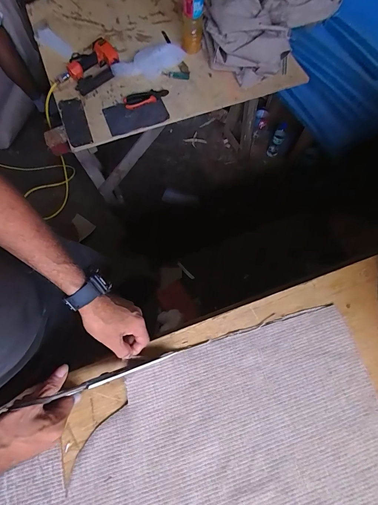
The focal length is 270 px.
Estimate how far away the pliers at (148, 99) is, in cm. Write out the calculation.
Edge pixels: (123, 104), (168, 90)
Actual span parallel to the image plane ~ 17.6 cm
Span in the image = sqrt((168 - 123)**2 + (104 - 90)**2) = 47 px
Depth = focal length * actual span / span in the image = 270 * 17.6 / 47 = 101.1 cm
